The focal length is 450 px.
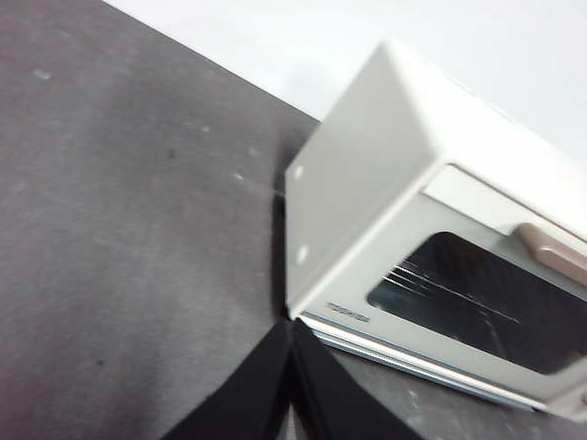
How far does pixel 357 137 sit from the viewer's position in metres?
0.38

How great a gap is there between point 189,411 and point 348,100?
0.30 metres

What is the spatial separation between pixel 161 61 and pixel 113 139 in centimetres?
21.3

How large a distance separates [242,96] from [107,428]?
508 mm

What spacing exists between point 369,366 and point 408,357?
0.04m

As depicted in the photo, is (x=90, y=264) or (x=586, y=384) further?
(x=586, y=384)

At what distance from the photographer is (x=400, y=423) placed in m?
0.07

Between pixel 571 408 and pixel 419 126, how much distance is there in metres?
0.36

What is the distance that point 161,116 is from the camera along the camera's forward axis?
51.7cm

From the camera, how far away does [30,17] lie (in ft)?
1.69

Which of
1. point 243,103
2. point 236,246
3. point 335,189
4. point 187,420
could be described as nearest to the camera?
point 187,420

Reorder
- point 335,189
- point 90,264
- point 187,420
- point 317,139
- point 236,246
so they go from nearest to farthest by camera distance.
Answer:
point 187,420
point 90,264
point 335,189
point 236,246
point 317,139

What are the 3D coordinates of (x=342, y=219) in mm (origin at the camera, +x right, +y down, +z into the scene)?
(37, -1, 342)

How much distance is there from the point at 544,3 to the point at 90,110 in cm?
61.7

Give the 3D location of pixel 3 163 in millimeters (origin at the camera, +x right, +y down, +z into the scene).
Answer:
(-223, -44, 350)

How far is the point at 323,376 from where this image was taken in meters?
0.09

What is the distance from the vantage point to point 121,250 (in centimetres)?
35.2

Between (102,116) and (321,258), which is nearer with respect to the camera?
(321,258)

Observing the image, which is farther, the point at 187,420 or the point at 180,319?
the point at 180,319

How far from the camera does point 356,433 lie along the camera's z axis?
6.9 cm

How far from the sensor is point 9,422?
236mm

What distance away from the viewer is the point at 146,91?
53.5 centimetres

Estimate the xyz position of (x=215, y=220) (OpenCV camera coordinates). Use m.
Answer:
(-0.076, 0.001, 0.439)
